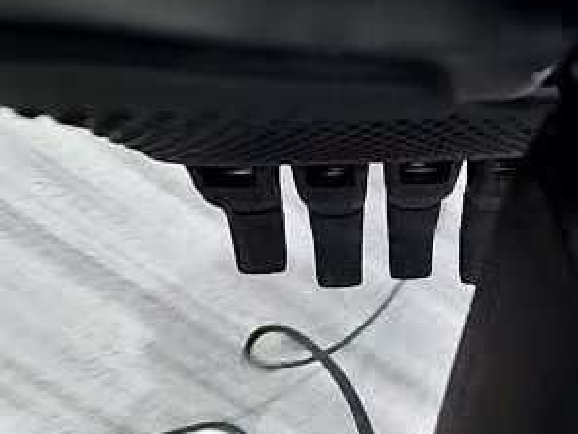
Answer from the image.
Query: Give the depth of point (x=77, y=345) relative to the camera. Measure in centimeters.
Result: Point (x=77, y=345) sits about 66.9 centimeters away.
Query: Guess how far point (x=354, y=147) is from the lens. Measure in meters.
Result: Depth: 0.076 meters.
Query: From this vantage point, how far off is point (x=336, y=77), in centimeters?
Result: It's roughly 5.7 centimeters from the lens.
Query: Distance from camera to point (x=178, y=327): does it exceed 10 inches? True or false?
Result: true
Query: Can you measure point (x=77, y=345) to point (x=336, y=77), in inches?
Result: It's about 26.2 inches.
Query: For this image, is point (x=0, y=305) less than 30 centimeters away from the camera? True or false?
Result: false
